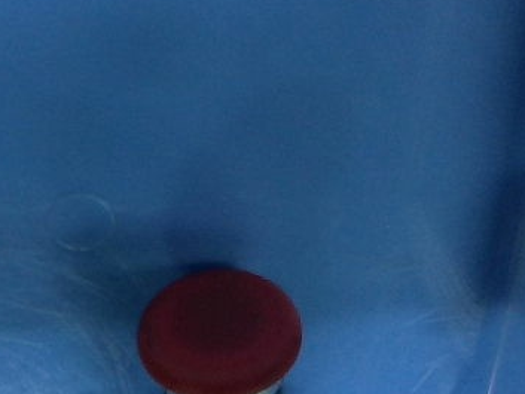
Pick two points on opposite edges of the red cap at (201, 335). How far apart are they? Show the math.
Real size ≈ 3.8 cm
Endpoints: (139, 335), (301, 335)
Apparent size = 301 - 139 = 162 px
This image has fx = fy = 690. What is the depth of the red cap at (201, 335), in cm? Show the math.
Distance from the camera = focal length × real size / apparent size = 690 × 3.8 / 162 = 16.2 cm
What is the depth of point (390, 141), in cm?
16.5
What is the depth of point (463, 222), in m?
0.178
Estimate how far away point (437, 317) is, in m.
0.193
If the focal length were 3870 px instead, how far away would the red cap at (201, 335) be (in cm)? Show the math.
Distance from the camera = focal length × real size / apparent size = 3870 × 3.8 / 162 = 90.8 cm
